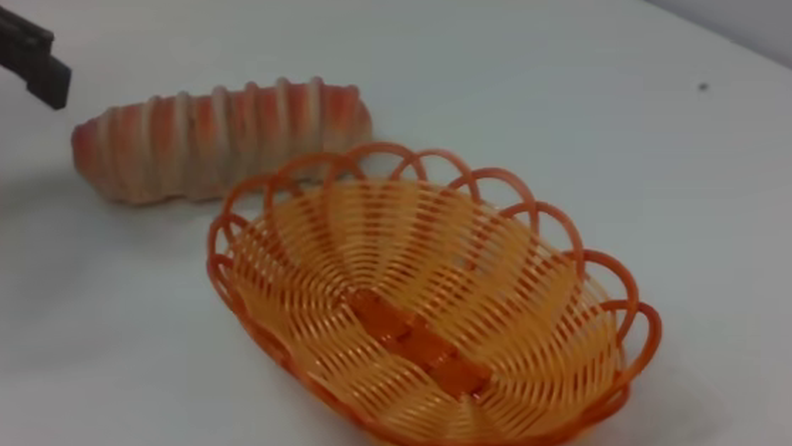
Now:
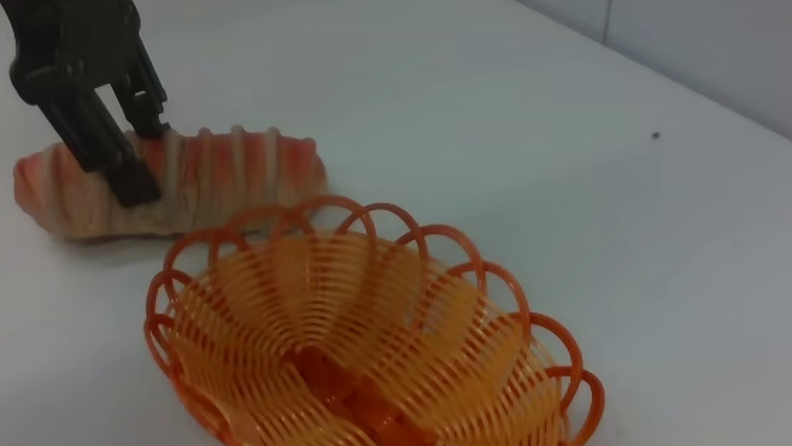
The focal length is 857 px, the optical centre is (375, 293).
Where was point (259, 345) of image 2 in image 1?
[313, 288]
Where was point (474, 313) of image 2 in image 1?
[527, 252]
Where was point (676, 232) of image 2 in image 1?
[725, 178]
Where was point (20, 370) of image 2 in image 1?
[82, 314]
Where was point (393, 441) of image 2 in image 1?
[449, 375]
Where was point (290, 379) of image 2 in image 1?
[345, 320]
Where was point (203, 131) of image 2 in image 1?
[249, 85]
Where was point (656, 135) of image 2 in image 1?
[703, 87]
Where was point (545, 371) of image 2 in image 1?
[600, 305]
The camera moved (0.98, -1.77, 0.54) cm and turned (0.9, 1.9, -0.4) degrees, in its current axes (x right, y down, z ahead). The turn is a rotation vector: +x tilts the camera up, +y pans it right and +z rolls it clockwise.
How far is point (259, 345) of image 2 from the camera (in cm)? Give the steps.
Match in image 1: (313, 288)
Lens distortion: small
Without the rotation = (313, 288) rotated by (-0.9, -1.9, 0.4) degrees = (284, 301)
Parallax in y = 301 - 345 = -44 px
Pixels from centre = 301 - 293 = 8 px
Depth = (focal length * move down - pixels from centre * move ahead) / parallax = (857 * (-1.77) - 8 * 0.54) / (-44) = (-1516.89 - 4.32) / (-44) = -1521.21 / (-44) = 34.6 cm
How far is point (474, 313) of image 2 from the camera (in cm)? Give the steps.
Match in image 1: (527, 252)
Lens distortion: small
Without the rotation = (527, 252) rotated by (-0.9, -1.9, 0.4) degrees = (498, 267)
Parallax in y = 267 - 313 = -46 px
Pixels from centre = 267 - 293 = -26 px
Depth = (focal length * move down - pixels from centre * move ahead) / parallax = (857 * (-1.77) - (-26) * 0.54) / (-46) = (-1516.89 - (-14.04)) / (-46) = -1502.85 / (-46) = 32.7 cm
